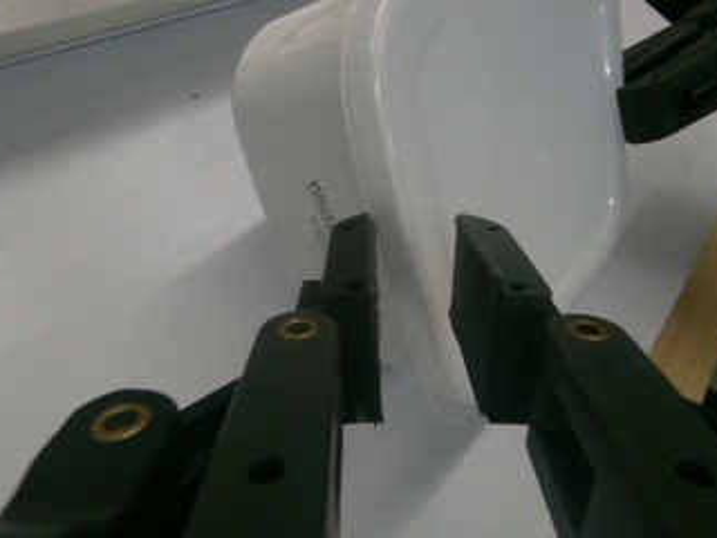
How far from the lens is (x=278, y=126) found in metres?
0.130

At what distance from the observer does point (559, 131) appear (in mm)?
159

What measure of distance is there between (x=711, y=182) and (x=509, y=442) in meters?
0.263

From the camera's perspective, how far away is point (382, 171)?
106 mm

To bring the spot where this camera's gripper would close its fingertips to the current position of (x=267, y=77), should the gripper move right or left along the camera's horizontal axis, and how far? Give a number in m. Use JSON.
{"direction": "left", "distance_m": 0.034}

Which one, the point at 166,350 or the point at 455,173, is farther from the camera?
the point at 166,350

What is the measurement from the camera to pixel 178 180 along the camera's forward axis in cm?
18.7

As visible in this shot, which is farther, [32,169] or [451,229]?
[32,169]

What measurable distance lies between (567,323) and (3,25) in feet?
0.718

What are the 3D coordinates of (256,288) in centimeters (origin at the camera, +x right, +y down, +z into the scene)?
(-3.6, 0.7, 17.6)

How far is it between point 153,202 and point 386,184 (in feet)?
0.354

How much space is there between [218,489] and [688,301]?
30.0 cm

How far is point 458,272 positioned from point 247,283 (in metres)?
0.096

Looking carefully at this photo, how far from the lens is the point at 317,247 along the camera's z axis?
0.152 metres

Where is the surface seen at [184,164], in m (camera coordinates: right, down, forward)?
(-0.067, -0.040, 0.191)

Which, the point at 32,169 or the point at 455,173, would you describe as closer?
the point at 455,173

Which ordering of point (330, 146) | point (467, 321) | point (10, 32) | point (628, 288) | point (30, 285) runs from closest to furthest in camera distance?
point (467, 321) < point (330, 146) < point (30, 285) < point (10, 32) < point (628, 288)

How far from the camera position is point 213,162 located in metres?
0.196

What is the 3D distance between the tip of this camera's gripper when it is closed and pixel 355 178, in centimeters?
2.2

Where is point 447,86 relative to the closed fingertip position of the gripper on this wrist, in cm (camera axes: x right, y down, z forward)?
(1.2, -4.0, 1.1)

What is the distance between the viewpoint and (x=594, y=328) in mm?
71

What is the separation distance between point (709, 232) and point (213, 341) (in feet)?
0.976

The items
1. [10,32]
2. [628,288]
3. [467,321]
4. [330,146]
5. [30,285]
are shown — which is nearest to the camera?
[467,321]

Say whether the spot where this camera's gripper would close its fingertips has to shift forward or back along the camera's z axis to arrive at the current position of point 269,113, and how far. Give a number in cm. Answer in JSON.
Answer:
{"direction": "forward", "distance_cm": 2.3}

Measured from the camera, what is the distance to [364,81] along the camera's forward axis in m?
0.102

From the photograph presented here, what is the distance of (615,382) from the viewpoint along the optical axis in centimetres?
6.0

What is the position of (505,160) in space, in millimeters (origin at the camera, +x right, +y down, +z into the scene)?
(44, -32, 143)
